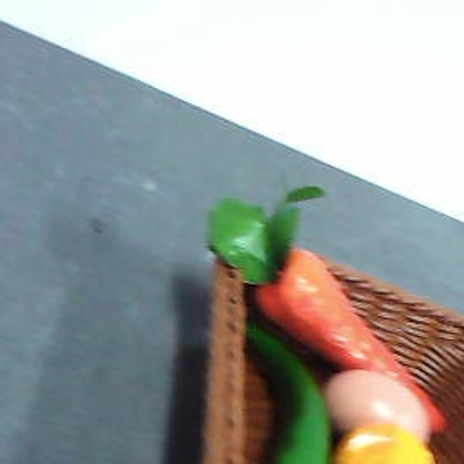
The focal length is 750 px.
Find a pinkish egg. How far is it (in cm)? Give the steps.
Pixel: (361, 398)
Edges: (325, 398), (423, 408)
Span in pixels = sqrt((423 - 325)^2 + (408 - 398)^2) = 99 px
Real span ≈ 5.2 cm
Depth = focal length * real span / span in pixels = 750 * 5.2 / 99 = 39.4 cm
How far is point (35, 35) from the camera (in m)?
0.674
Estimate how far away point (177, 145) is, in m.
0.640
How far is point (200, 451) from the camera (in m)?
0.368
